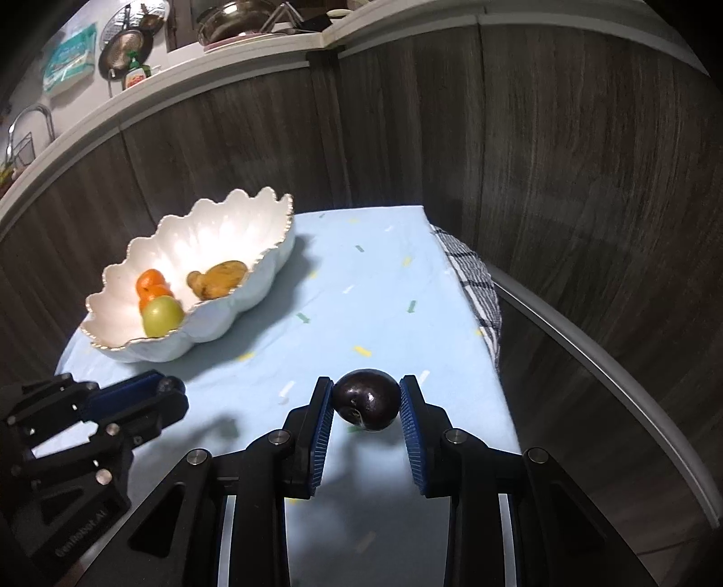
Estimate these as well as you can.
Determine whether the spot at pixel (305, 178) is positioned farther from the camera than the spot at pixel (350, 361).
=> yes
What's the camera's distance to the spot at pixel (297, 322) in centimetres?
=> 23.9 centimeters
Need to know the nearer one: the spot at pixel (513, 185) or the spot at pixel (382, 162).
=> the spot at pixel (513, 185)
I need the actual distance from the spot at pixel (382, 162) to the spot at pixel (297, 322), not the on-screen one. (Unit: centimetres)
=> 36.0 centimeters
